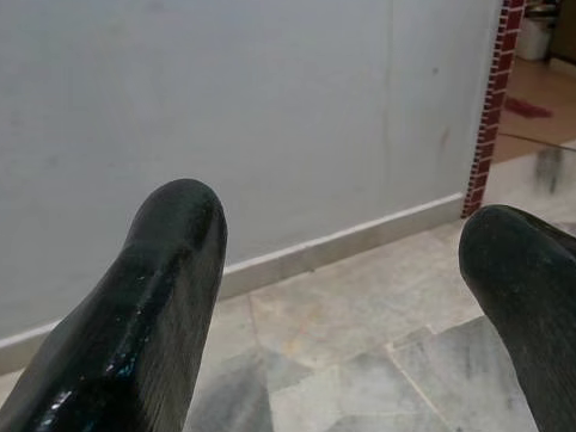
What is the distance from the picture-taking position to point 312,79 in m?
0.97

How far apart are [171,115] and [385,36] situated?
46.5 centimetres

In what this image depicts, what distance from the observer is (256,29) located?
87.7cm

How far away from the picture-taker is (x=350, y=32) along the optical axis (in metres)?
0.95

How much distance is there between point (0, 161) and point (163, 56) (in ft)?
1.07

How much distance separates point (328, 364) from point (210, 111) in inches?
22.36

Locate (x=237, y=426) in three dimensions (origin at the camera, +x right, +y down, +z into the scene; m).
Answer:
(-0.095, 0.398, 0.933)

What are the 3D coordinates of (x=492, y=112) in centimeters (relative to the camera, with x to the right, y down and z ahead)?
(52.4, -26.4, 119.8)

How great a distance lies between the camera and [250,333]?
1099mm

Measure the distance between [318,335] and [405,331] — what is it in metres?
0.20

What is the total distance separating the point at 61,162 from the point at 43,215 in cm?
10.7

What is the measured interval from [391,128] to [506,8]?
1.217ft

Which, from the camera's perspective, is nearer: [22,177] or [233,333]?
[22,177]

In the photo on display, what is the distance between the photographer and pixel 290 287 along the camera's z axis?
1205 mm

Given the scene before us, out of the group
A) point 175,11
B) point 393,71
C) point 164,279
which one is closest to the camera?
point 164,279

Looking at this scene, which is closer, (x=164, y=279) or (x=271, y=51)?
(x=164, y=279)

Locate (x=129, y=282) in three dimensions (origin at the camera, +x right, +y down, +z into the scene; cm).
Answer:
(-2.2, 0.9, 6.8)

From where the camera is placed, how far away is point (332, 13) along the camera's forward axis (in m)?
0.91

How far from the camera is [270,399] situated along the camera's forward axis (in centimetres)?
97.0

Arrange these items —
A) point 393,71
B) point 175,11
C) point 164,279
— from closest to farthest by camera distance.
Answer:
point 164,279 → point 175,11 → point 393,71

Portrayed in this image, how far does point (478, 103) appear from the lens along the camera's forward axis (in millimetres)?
1193

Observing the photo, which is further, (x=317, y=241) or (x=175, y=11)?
(x=317, y=241)

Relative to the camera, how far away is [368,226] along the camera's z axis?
1255mm
